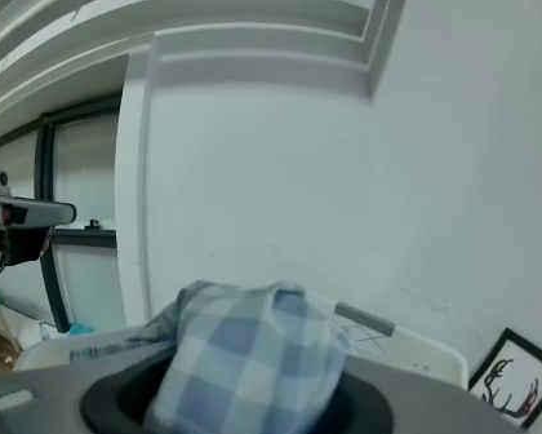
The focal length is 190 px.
> ok so the surface at (143, 178) and the surface at (58, 310), which one is further away from the camera in this shot
surface at (58, 310)
> Quick one: depth of the surface at (67, 315)? (in cm) Just the number.
90.6
> If I drew a straight line from the surface at (58, 310) to the surface at (67, 315), how long would it be? (in cm) Just the number.
11.9
> Check: the surface at (257, 244) nearer than 100 cm to camera? Write 1 for yes and 0 for no.
1
> How far into the scene is the surface at (67, 320), counting from the camera? (in cm) Just the number.
88.2
> how far is it the surface at (67, 320) to the surface at (143, 178)
(in cm) Just the number.
143.7
> How far away from the viewer does the surface at (374, 187) sit? (in cm) Just the number.
78.0
